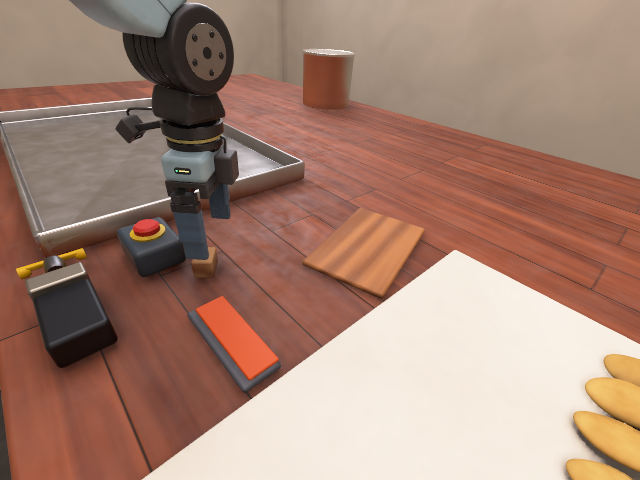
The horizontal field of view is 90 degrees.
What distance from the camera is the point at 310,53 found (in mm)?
1298

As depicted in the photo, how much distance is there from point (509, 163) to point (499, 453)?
89.0 centimetres

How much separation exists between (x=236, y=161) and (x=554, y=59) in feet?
6.540

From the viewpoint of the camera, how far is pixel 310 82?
4.470 feet

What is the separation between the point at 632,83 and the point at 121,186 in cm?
211.6

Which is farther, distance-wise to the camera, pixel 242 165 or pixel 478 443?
pixel 242 165

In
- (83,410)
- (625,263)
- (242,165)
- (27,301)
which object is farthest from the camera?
(242,165)

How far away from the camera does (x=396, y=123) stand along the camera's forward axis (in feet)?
4.180

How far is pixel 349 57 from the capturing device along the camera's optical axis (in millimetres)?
1318

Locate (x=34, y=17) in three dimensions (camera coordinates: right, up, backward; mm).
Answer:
(-1729, 1347, -1954)

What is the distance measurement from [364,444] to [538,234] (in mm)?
557

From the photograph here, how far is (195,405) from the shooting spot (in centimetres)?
32.7

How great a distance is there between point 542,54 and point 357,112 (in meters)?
1.130

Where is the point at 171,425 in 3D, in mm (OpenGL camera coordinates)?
(-143, -178, -310)

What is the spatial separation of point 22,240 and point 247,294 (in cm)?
40.1

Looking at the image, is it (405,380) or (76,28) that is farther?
(76,28)

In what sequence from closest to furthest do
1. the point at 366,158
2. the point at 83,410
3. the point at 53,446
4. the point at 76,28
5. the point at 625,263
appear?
the point at 53,446
the point at 83,410
the point at 625,263
the point at 366,158
the point at 76,28

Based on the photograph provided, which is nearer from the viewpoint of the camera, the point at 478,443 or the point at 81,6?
the point at 81,6

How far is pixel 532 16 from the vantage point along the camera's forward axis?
1.666m

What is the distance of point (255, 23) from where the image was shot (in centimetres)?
284.6

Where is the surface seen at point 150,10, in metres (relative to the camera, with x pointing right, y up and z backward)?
(-0.142, 0.192, -0.270)

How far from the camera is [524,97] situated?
181.3cm

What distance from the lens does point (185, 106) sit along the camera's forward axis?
0.333 m
